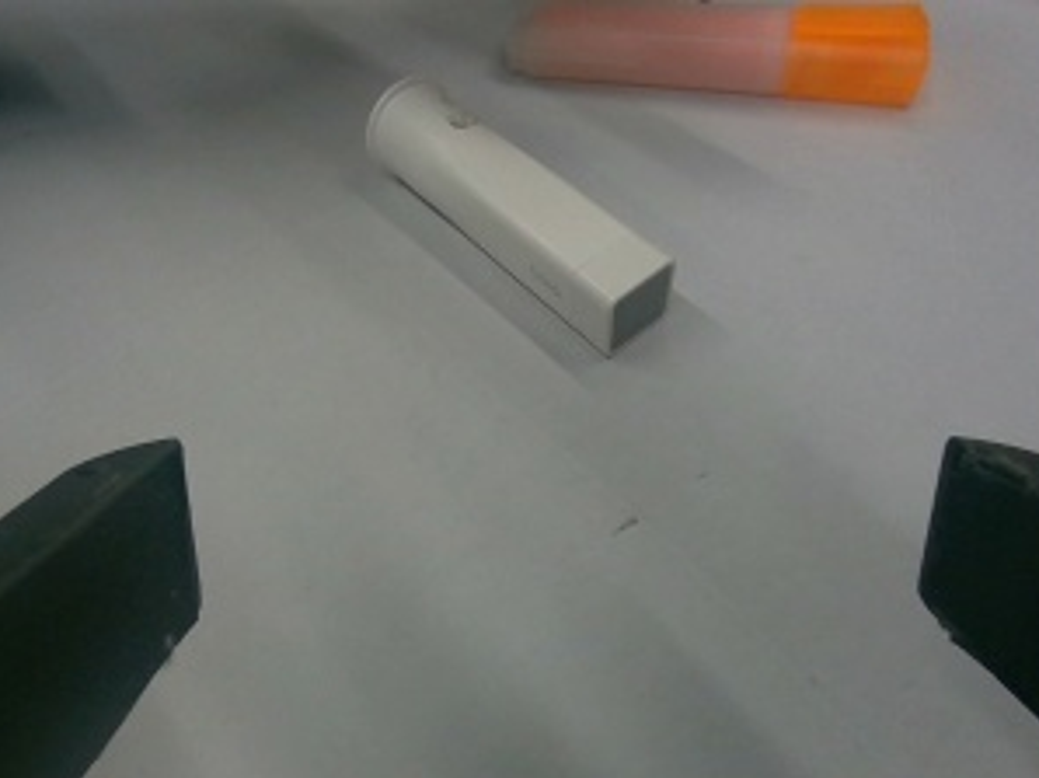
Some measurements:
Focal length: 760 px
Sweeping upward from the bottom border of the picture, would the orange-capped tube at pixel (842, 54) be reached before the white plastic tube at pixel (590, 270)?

no

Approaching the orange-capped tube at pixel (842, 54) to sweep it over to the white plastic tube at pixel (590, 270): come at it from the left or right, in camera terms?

right

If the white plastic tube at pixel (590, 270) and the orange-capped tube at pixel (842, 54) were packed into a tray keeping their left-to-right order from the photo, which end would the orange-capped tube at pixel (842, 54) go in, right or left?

right

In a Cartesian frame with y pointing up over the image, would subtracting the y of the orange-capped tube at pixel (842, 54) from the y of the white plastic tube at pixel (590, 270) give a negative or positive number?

negative

